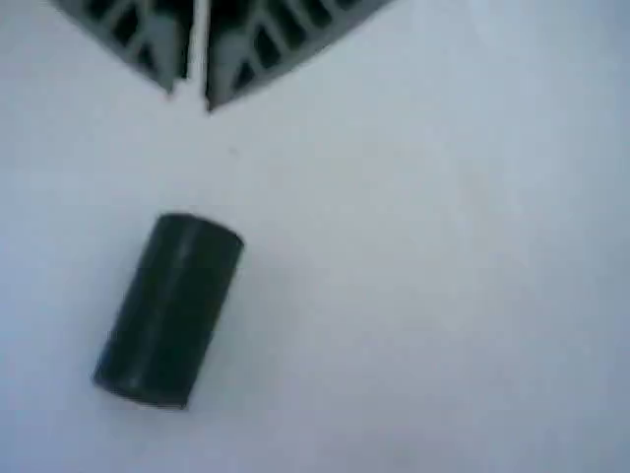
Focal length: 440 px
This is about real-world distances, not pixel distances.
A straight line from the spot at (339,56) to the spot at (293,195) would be 8.6cm long.
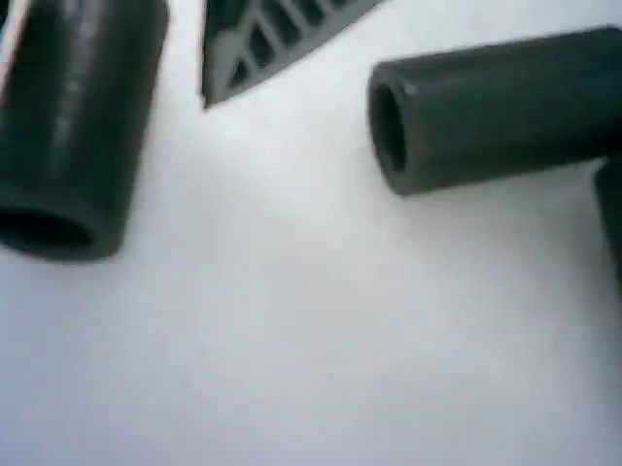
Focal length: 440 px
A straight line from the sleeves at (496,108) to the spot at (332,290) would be 10.7cm long.
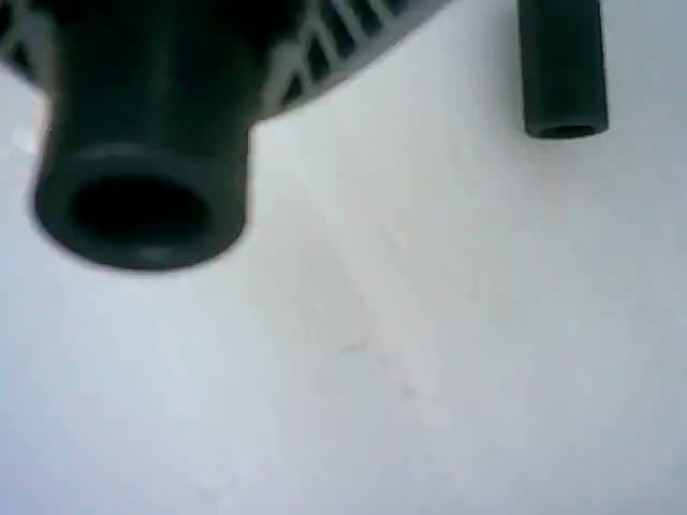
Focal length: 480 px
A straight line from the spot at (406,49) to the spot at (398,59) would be 0.6cm long.
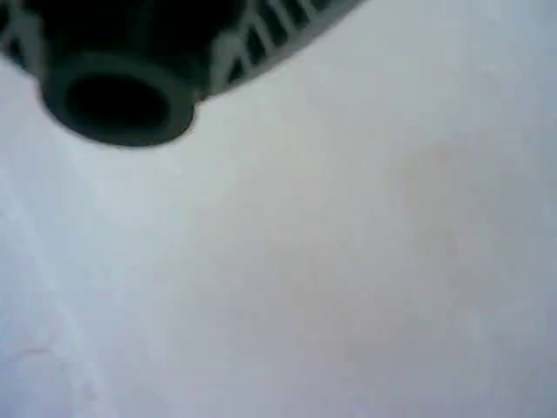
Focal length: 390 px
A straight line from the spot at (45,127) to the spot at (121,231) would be 7.2cm long.
